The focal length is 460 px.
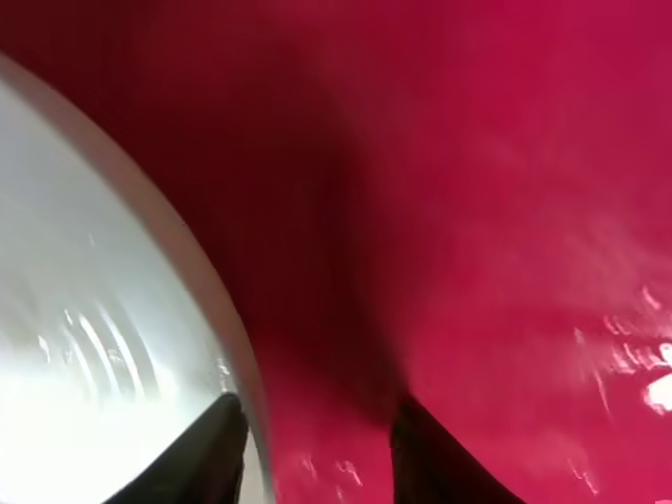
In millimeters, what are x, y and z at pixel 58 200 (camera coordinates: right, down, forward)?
(-57, -11, 90)

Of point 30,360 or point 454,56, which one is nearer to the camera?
point 454,56

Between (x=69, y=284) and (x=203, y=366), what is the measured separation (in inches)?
1.39

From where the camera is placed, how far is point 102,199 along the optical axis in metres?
0.09

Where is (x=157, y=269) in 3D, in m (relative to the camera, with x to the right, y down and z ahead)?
(-0.037, 0.004, 0.092)

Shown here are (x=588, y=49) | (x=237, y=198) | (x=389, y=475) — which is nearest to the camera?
(x=588, y=49)

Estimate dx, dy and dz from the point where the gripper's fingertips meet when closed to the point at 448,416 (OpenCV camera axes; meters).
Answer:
(0.028, 0.000, 0.002)

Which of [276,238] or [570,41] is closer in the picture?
[570,41]

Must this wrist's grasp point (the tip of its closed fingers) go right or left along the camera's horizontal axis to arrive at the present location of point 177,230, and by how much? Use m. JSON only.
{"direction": "left", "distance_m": 0.027}

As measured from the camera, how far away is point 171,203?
0.09 meters

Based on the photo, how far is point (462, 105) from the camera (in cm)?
7.2

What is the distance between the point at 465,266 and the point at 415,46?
0.04 metres

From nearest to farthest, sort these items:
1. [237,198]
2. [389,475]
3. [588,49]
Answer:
[588,49]
[237,198]
[389,475]

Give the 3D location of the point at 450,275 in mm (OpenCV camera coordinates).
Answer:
(21, 4, 84)

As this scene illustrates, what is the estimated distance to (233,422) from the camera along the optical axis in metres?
0.08

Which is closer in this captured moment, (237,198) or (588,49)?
(588,49)

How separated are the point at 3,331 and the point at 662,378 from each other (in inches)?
5.69

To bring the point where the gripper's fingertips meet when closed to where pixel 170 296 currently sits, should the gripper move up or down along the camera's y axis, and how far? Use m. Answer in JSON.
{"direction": "up", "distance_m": 0.025}

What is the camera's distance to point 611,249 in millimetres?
76

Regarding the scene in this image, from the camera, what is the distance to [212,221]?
3.57 inches

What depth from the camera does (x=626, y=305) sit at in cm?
7.9

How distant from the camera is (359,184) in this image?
81mm

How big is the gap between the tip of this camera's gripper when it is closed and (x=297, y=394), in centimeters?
1.0

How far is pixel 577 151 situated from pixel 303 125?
4.4 cm

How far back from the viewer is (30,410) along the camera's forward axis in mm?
121

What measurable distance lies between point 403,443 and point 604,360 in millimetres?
39
